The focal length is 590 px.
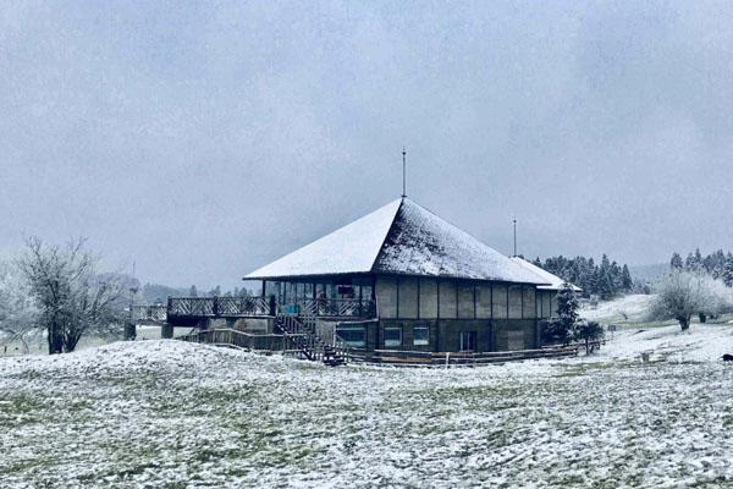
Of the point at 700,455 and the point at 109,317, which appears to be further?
the point at 109,317

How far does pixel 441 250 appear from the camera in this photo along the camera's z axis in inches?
1746

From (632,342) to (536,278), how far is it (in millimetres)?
15510

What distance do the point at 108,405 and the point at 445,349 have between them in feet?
85.3

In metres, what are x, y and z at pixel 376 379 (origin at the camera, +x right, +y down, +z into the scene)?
(0.45, 5.84, 25.59)

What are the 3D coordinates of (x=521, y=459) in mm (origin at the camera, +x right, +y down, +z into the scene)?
(2936, 4073, 11242)

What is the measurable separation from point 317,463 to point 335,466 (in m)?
0.52

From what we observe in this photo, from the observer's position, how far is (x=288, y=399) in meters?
20.6

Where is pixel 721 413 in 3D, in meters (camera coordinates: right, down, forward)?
(7.73, 3.68, 12.88)

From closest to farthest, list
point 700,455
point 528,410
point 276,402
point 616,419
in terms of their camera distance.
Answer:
1. point 700,455
2. point 616,419
3. point 528,410
4. point 276,402

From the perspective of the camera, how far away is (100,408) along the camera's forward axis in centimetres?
1998

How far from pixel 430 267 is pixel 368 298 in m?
4.83

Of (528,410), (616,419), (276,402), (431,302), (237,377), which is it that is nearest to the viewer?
(616,419)

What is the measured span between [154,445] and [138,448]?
375 millimetres

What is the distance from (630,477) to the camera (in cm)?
948

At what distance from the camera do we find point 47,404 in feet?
67.8

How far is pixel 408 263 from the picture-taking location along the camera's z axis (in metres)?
40.1

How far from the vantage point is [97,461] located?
1370cm

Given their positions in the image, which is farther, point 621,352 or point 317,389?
point 621,352

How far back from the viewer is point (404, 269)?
128ft

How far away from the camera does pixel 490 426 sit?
1431 centimetres

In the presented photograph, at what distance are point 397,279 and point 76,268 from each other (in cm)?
3108

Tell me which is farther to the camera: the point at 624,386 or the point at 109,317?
the point at 109,317
